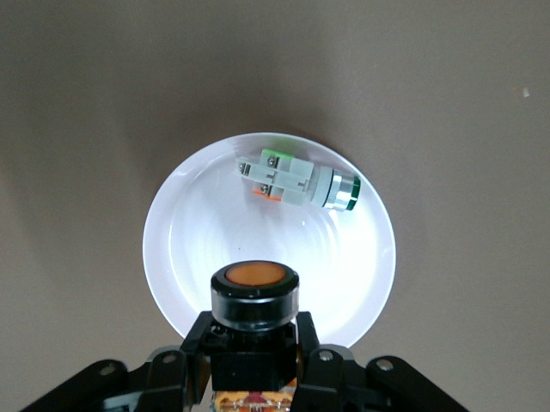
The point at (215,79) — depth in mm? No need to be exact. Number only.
234

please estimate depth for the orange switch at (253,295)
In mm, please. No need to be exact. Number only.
119

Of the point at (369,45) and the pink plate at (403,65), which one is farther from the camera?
not found

